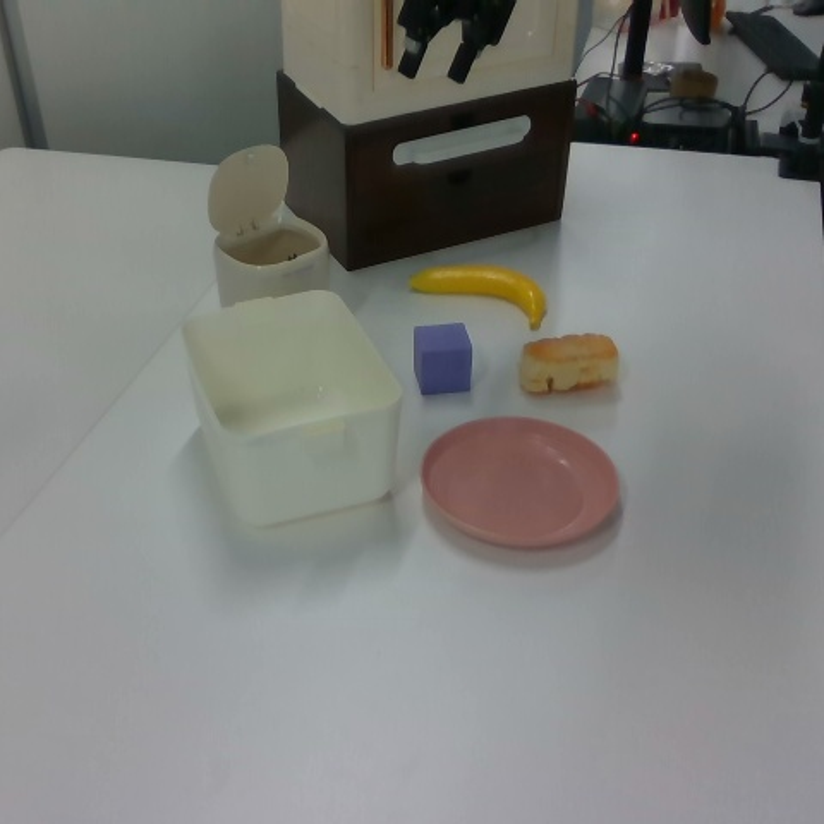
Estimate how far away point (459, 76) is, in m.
1.145
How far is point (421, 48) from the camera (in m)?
1.071
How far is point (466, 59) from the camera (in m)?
1.135
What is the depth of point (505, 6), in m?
1.106
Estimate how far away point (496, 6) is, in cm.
110.9
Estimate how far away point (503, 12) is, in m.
1.111
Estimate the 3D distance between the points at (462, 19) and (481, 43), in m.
0.049
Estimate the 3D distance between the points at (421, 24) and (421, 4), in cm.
2.0
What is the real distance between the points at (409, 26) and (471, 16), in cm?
8.1
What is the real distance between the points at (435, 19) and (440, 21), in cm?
0.7
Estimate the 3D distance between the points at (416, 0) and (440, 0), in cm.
4.0
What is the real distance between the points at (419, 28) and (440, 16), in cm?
2.9
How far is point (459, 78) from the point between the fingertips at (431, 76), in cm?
4.0
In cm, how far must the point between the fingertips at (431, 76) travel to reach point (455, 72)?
4.0
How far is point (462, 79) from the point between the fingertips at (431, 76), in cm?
4.1
